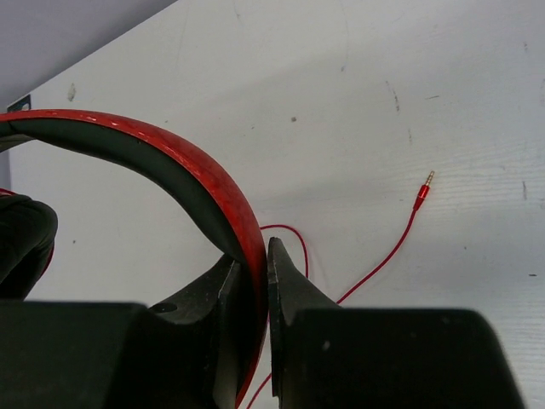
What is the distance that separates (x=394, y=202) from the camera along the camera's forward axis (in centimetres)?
32.4

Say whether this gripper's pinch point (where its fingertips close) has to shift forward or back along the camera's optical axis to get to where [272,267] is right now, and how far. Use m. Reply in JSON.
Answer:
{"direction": "back", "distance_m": 0.038}

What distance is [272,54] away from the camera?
39.4 centimetres

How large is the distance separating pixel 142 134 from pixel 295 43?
324 millimetres

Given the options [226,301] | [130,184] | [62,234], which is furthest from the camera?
[62,234]

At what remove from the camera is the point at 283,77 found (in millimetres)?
387

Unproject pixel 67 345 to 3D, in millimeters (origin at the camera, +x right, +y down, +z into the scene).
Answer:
(-20, 13, 31)

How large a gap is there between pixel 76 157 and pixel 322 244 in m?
0.500

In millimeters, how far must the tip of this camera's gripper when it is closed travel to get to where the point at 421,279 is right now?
224

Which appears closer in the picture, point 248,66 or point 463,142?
point 463,142

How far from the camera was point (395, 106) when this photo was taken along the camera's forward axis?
0.324m

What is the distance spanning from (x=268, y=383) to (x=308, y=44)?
39.5 centimetres

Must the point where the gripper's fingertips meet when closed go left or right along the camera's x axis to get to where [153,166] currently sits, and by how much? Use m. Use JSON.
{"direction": "left", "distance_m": 0.034}

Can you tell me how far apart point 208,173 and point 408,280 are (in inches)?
10.54

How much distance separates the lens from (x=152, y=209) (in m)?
0.501

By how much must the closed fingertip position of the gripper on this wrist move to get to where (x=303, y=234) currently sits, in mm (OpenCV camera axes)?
(41, 12, 224)

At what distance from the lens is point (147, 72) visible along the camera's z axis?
0.507 meters

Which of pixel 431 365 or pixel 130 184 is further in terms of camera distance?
pixel 130 184

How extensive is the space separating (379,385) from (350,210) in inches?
12.81

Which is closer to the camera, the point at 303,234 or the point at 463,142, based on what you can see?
the point at 463,142

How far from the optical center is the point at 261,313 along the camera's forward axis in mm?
122

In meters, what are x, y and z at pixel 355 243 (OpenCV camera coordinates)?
(0.085, 0.035, 0.344)

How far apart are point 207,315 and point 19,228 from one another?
4.86 inches

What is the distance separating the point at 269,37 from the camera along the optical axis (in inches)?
15.63

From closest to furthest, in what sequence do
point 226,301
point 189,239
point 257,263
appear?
point 226,301 → point 257,263 → point 189,239

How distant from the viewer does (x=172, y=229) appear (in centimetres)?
48.0

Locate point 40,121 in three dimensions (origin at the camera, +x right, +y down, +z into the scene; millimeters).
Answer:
(-82, -31, 116)
